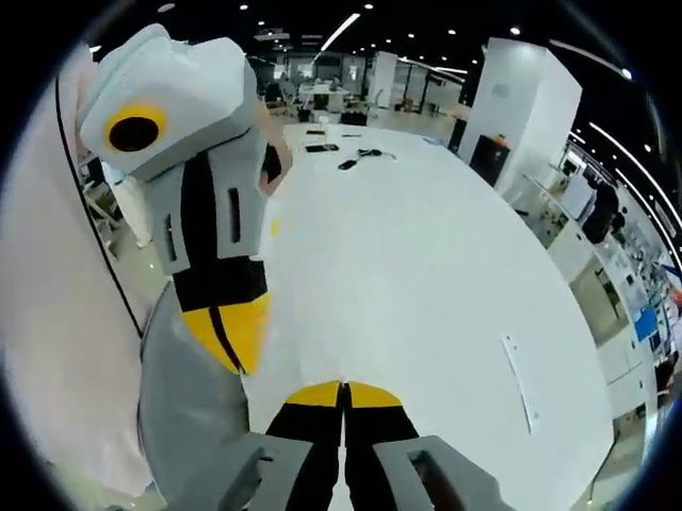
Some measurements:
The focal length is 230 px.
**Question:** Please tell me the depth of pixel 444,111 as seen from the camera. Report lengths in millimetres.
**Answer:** 4688

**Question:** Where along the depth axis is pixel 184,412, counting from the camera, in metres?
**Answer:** 0.216

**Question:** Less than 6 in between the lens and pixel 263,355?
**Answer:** No

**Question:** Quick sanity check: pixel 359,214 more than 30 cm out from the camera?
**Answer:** Yes

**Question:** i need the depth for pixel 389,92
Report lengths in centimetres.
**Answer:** 449.0

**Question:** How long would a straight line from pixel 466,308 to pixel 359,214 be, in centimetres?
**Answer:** 40.8

